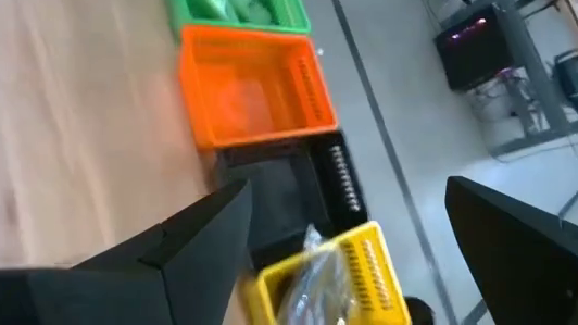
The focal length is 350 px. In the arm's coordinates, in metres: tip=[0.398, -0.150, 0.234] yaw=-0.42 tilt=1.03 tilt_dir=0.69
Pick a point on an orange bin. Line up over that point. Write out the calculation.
Orange bin: at (251, 74)
Spot straight below the gripper: (154, 272)
Gap right in the picture: about 0.055 m
Gap up in the picture: about 0.218 m
Picture right, in the arm's axes = (cos(yaw), sin(yaw)) = (cos(-0.42), sin(-0.42)) = (0.913, -0.408)
Picture up, in the arm's axes = (-sin(yaw), cos(yaw)) = (0.408, 0.913)
Move = gap right * picture right + gap up * picture up = 0.055 * (0.913, -0.408) + 0.218 * (0.408, 0.913) = (0.139, 0.177) m
Goal = tip + move = (0.398, -0.150) + (0.139, 0.177) = (0.537, 0.027) m
Length of the move = sqrt(0.139^2 + 0.177^2) = 0.225 m
Lined up to begin with (within 0.02 m)? 0.225 >= 0.02, so no
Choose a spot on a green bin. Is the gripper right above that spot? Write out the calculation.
Green bin: at (285, 4)
Spot straight below the gripper: (154, 272)
Gap right in the picture: about 0.064 m
Gap up in the picture: about 0.297 m
Picture right, in the arm's axes = (cos(yaw), sin(yaw)) = (cos(-0.42), sin(-0.42)) = (0.913, -0.408)
Picture up, in the arm's axes = (-sin(yaw), cos(yaw)) = (0.408, 0.913)
Move = gap right * picture right + gap up * picture up = 0.064 * (0.913, -0.408) + 0.297 * (0.408, 0.913) = (0.180, 0.245) m
Goal = tip + move = (0.398, -0.150) + (0.180, 0.245) = (0.578, 0.095) m
Length of the move = sqrt(0.180^2 + 0.245^2) = 0.304 m
Lined up (within 0.02 m)? 0.304 >= 0.02, so no
